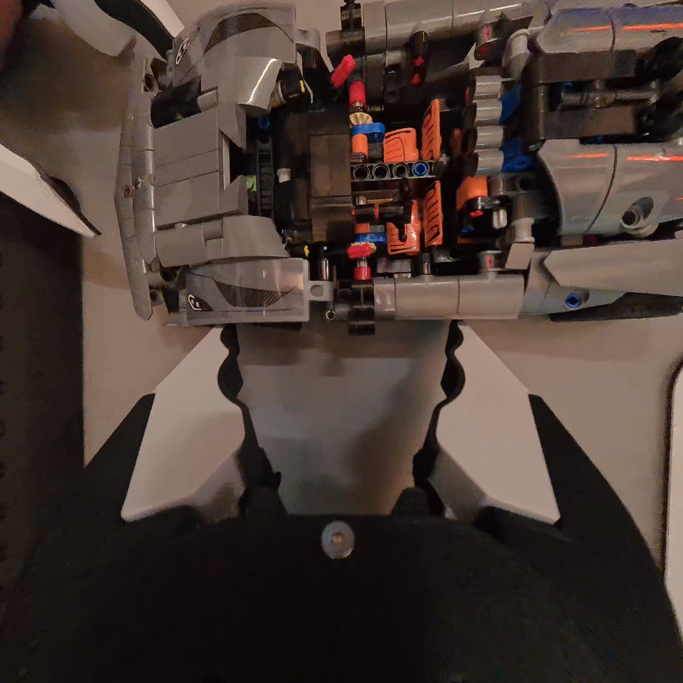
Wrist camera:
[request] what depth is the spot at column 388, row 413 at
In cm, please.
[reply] 16.0
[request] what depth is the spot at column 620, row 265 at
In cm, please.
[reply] 9.6
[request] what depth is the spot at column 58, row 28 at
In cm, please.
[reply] 16.1
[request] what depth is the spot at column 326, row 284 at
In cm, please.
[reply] 10.9
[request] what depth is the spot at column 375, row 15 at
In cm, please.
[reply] 10.6
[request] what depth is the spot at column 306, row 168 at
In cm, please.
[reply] 11.0
